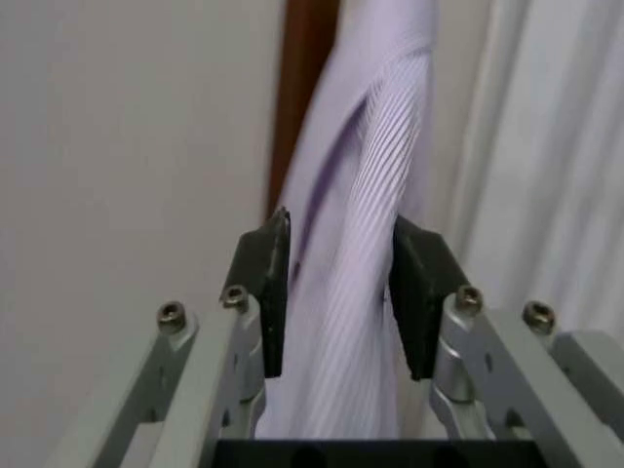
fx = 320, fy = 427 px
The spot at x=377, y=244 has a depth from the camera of 12 cm.
